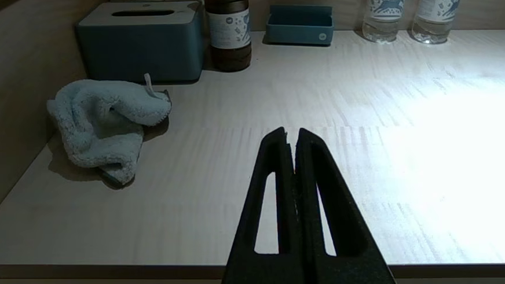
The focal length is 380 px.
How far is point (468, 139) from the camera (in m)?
0.443
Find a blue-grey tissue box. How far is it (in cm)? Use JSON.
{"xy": [299, 22], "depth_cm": 66.3}
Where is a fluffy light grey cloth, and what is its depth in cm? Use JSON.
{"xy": [101, 109], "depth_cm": 39.9}
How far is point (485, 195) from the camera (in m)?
0.371
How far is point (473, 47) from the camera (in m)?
0.645
